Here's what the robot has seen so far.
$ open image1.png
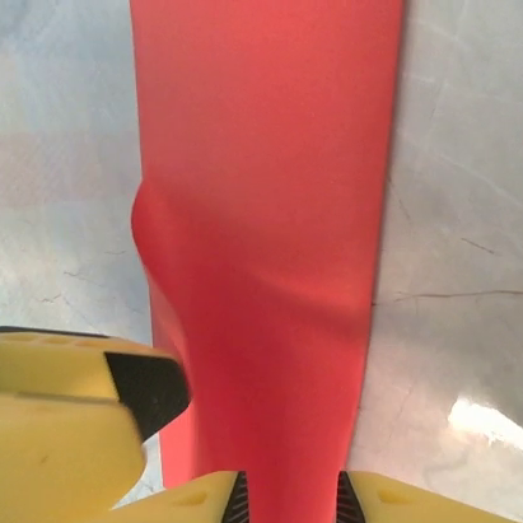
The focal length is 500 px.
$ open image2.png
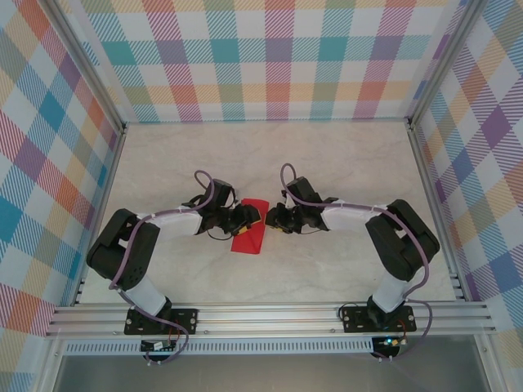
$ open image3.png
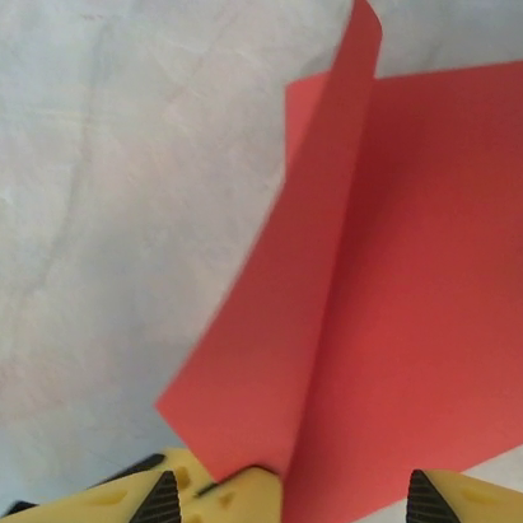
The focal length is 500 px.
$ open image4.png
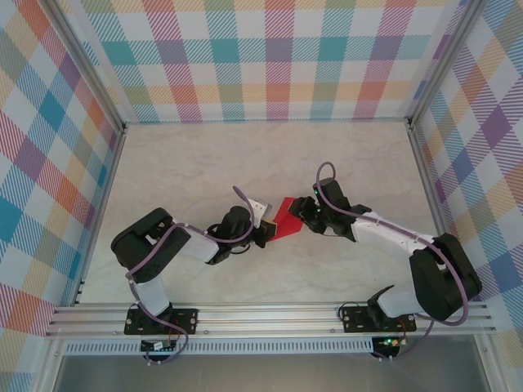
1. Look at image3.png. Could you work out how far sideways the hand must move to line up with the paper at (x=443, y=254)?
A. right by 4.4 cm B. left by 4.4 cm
A.
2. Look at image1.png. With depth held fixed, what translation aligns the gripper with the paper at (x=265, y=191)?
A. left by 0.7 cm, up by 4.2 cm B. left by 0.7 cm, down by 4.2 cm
A.
